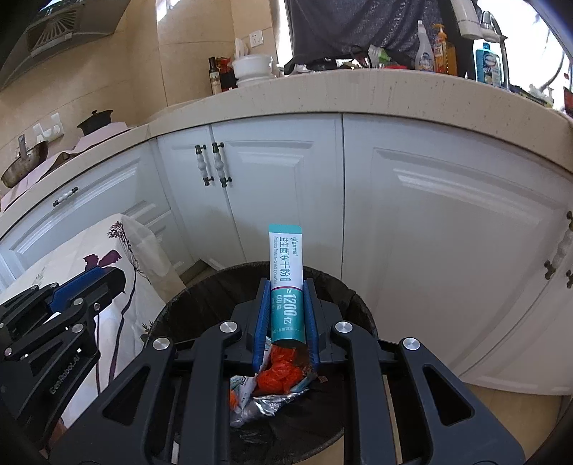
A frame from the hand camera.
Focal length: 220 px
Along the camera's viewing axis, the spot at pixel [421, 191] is 27.4 cm out.
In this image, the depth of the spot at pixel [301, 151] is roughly 36.9 cm.
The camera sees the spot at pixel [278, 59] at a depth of 79.6 cm.
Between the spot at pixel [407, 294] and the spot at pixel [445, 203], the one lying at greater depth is the spot at pixel [407, 294].
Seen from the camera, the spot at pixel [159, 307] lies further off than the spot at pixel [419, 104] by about 15.0 cm.
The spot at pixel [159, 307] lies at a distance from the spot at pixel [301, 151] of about 38.5 cm.
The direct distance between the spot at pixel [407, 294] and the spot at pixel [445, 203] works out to 20.9 cm.
